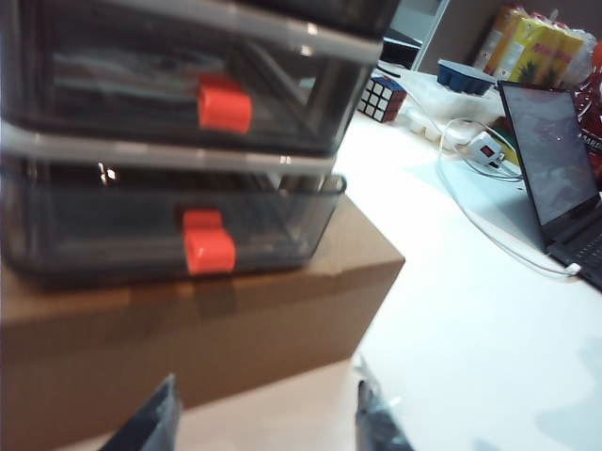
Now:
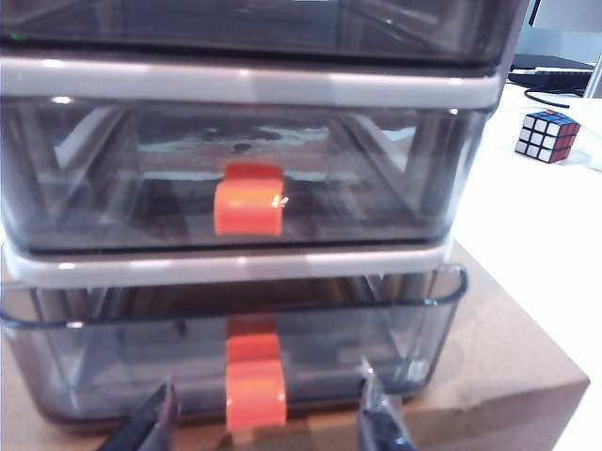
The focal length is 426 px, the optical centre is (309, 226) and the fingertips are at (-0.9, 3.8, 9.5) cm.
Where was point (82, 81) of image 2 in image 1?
out of view
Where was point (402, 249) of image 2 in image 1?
[305, 157]
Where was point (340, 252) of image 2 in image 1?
[267, 154]
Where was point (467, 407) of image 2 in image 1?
[334, 274]
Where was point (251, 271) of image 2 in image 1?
[206, 161]
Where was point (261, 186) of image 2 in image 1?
[233, 93]
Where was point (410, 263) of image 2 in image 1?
[311, 168]
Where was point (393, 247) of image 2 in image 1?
[300, 155]
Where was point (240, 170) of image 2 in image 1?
[210, 79]
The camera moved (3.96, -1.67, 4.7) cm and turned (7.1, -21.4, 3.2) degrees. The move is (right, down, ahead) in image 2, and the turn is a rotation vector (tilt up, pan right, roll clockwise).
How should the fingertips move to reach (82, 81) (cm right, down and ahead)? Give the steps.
Match in image 1: out of view, so can't triangulate
Depth by eye ≈ 9.4 cm
Right of the camera = (x - centre x) * depth / focal length = (82 - 309) * 9.4 / 426 = -5.0 cm
Down from the camera = (y - centre y) * depth / focal length = (81 - 226) * 9.4 / 426 = -3.2 cm
From the fingertips = (right, down, depth) - fingertips = (-5.0, -3.2, 9.4) - (-0.9, 3.8, 9.5) = (-4.1, -7.0, -0.1) cm
Between the fingers? no
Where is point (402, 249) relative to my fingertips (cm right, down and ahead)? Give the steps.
Match in image 1: (305, 157)
Lens distortion: small
With the camera's turn undone = (305, 157) rotated by (-7.1, 21.4, -3.2) degrees = (468, 204)
Disparity in x = 468 - 402 = 66 px
Pixels from centre = 468 - 309 = 159 px
Depth = (focal length * move right - pixels from centre * move ahead) / disparity = (426 * 3.96 - 159 * 4.7) / 66 = (1686.96 - 747.3) / 66 = 939.66 / 66 = 14.2 cm
Right of the camera = (x - centre x) * depth / focal length = (402 - 309) * 14.2 / 426 = 3.1 cm
Down from the camera = (y - centre y) * depth / focal length = (249 - 226) * 14.2 / 426 = 0.8 cm
From the fingertips = (right, down, depth) - fingertips = (3.1, 0.8, 14.2) - (-0.9, 3.8, 9.5) = (4.0, -3.0, 4.7) cm
Between the fingers? no
